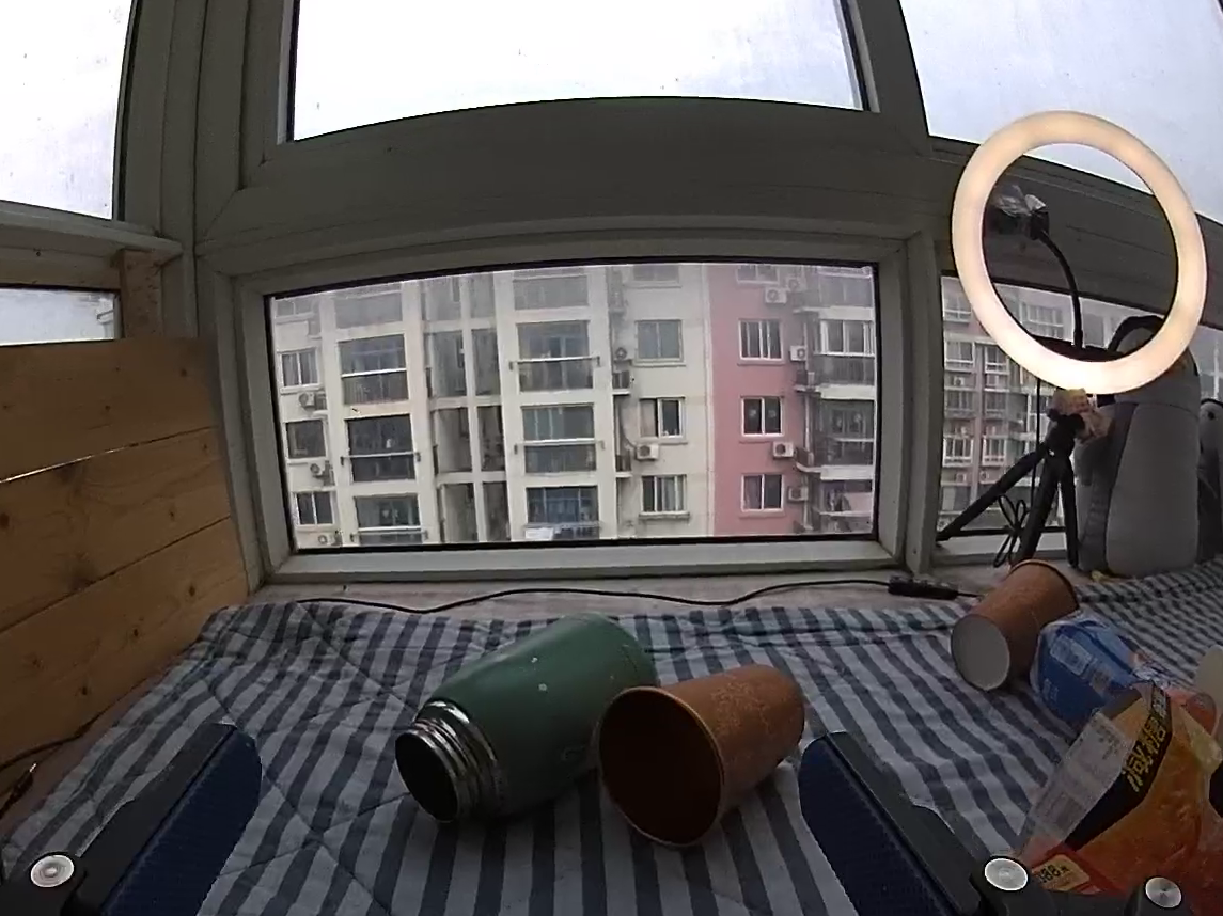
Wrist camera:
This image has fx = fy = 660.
Query: Keeping the green flask where it is, which way must the wooden board located at (x=32, y=556) be moved to reach it, right or left?
Result: Right
Query: The green flask is the destination. Which way should the brown paper cup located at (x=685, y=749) be pushed: left or right?
Result: Left
Query: The gripper's maximum opening is 30 millimeters. Is the green flask narrow enough to go between the fingers?
Result: No
Query: Relative to the photo, should the wooden board located at (x=32, y=556) be pushed down or up so it arrives at the green flask?
Result: Down
Query: Should the brown paper cup go down or up in the frame in order to reach the wooden board located at (x=32, y=556)?
Result: Up
